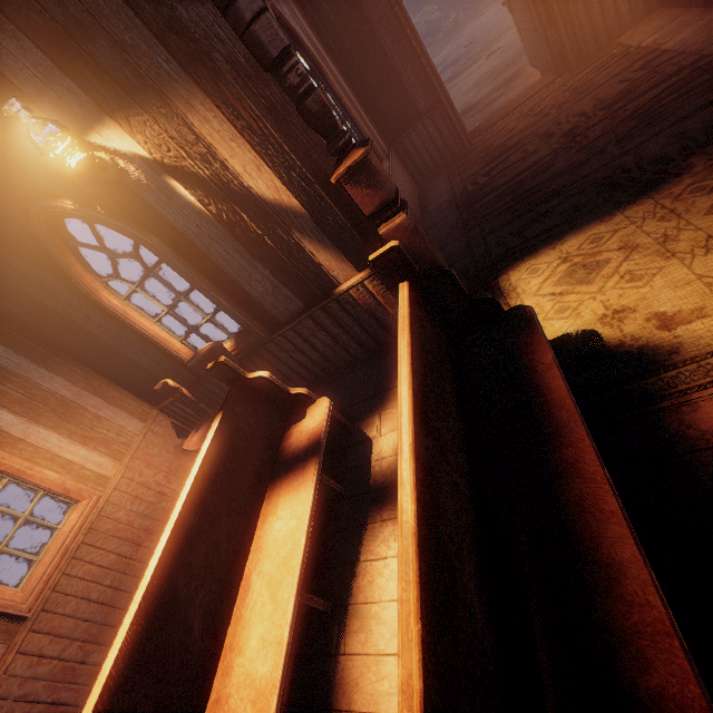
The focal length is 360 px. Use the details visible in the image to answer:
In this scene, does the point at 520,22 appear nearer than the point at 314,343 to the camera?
No

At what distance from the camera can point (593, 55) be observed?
5098 mm

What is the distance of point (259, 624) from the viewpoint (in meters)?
2.04

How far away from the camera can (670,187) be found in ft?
8.91

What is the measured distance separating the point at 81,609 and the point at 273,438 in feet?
9.58

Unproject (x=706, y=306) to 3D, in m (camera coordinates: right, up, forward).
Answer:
(1.98, 0.28, 2.02)

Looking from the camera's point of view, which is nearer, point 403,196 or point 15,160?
point 15,160

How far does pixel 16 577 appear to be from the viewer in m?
9.62

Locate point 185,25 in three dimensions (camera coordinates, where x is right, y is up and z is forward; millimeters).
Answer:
(-1076, 2086, 2244)

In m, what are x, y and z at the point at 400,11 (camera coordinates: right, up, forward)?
(0.61, 4.76, 4.93)

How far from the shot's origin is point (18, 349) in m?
4.18

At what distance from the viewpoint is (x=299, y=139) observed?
9.64 feet

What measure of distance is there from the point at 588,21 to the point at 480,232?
3.71 meters

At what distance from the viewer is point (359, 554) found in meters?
2.52

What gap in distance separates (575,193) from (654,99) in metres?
1.30

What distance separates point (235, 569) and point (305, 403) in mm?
1340

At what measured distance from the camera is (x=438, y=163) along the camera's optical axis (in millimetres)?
6230

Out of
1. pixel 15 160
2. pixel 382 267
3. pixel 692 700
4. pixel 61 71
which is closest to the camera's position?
pixel 692 700

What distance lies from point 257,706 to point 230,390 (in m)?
1.95

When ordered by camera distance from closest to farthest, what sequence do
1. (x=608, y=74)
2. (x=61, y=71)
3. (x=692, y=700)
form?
(x=692, y=700) < (x=61, y=71) < (x=608, y=74)

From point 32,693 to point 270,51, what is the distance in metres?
5.62

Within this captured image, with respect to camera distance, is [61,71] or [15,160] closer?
[61,71]

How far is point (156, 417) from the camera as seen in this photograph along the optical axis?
510cm
